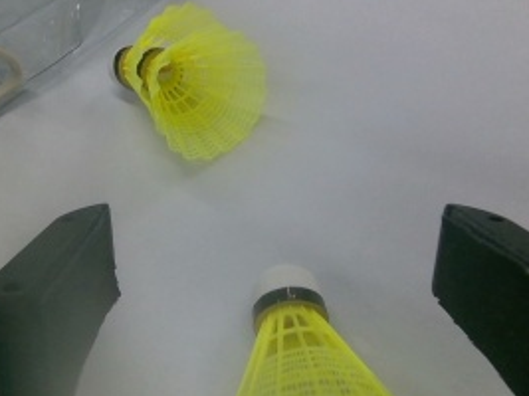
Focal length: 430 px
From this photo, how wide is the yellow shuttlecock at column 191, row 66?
6.3 cm

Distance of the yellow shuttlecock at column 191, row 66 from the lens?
24.5 cm

